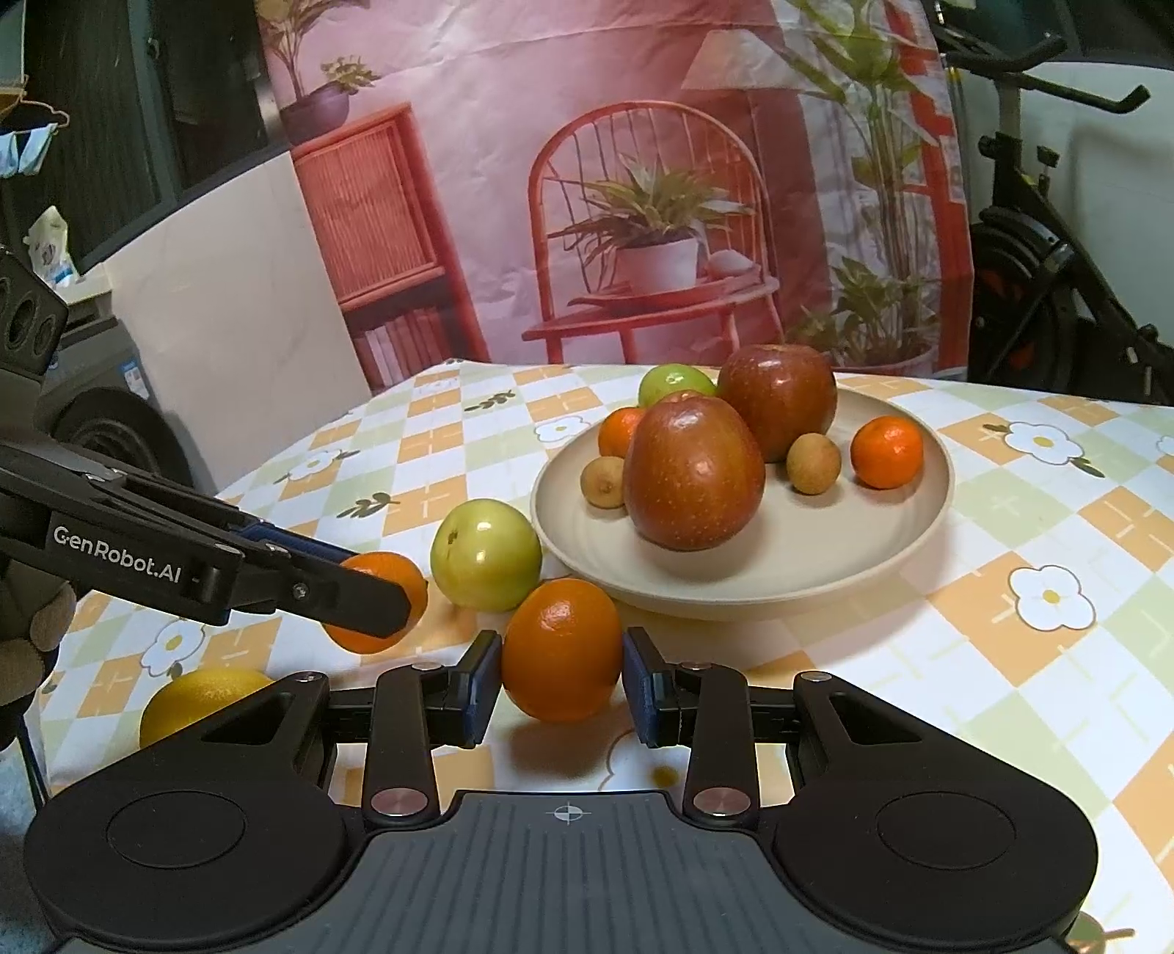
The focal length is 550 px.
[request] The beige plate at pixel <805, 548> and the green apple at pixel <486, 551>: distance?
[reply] 128 millimeters
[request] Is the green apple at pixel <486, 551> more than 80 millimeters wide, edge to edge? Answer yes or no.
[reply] no
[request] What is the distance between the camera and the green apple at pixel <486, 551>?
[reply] 206 millimeters
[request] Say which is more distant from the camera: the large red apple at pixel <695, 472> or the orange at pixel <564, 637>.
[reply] the large red apple
